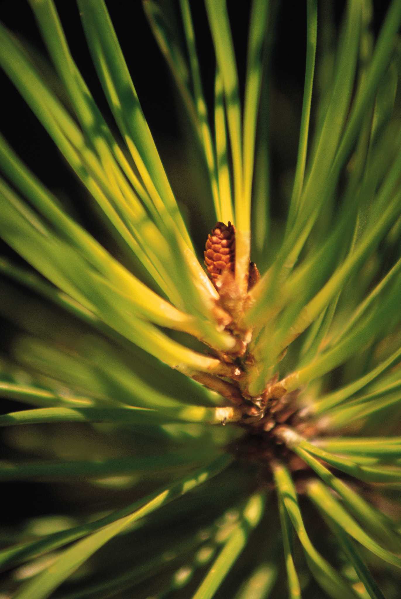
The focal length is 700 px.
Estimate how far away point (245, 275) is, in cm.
13.3
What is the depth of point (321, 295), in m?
0.111
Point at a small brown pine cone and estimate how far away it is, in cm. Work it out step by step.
Location: (220, 250)
Edges: (214, 284), (228, 221)
Apparent size = √((228 − 214)² + (284 − 221)²) = 65 px
True size ≈ 1.2 cm
Depth = focal length × true size / apparent size = 700 × 1.2 / 65 = 12.9 cm
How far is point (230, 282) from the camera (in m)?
0.127
